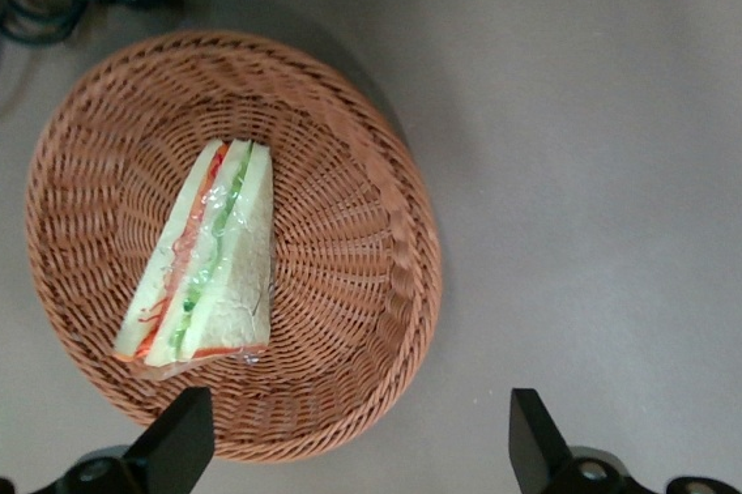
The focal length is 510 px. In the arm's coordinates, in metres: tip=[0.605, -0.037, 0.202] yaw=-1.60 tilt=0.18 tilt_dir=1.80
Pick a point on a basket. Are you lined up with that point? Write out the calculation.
Basket: at (400, 241)
Spot straight below the gripper: (426, 264)
Gap right in the picture ≈ -0.020 m
Gap up in the picture ≈ 0.009 m
Picture right, in the arm's axes = (cos(yaw), sin(yaw)) = (cos(-1.60), sin(-1.60)) = (-0.029, -1.000)
Picture up, in the arm's axes = (-sin(yaw), cos(yaw)) = (1.000, -0.029)
Move = gap right × picture right + gap up × picture up = -0.020 × (-0.029, -1.000) + 0.009 × (1.000, -0.029) = (0.010, 0.020) m
New position = tip + move = (0.605, -0.037) + (0.010, 0.020) = (0.615, -0.017) m
Length of the move = √(0.010² + 0.020²) = 0.022 m
Lined up (within 0.02 m)? 0.022 ≥ 0.02, so no
